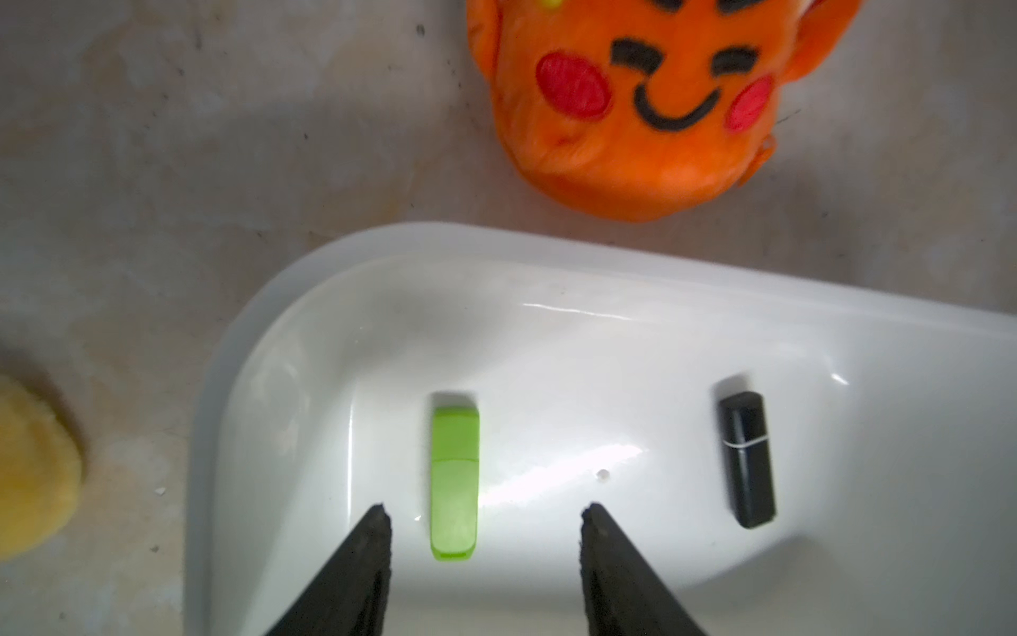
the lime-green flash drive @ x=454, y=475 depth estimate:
134mm
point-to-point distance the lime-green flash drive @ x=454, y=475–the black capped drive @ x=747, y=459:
119mm
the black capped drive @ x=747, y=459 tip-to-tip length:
56mm
